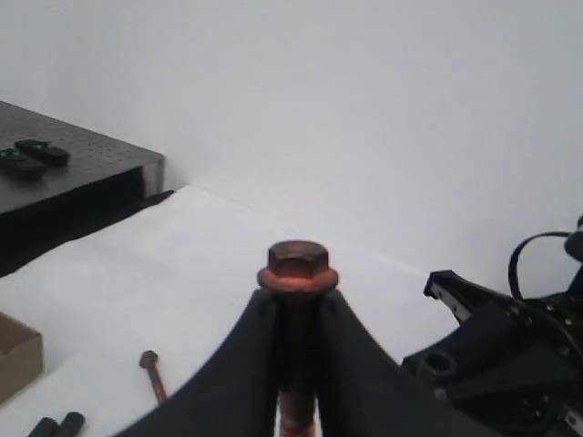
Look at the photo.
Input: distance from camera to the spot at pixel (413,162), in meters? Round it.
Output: 0.71 meters.
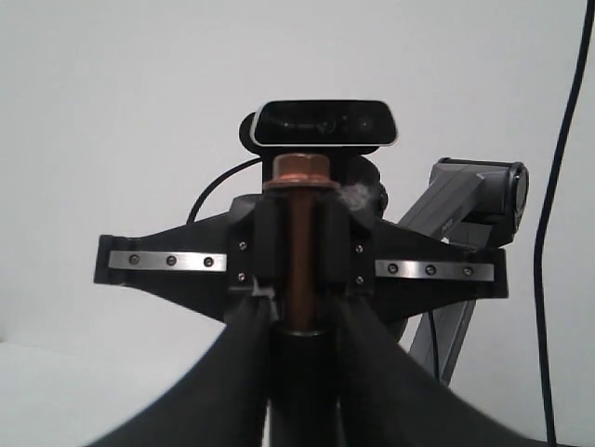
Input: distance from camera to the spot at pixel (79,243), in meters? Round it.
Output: 0.82 meters.
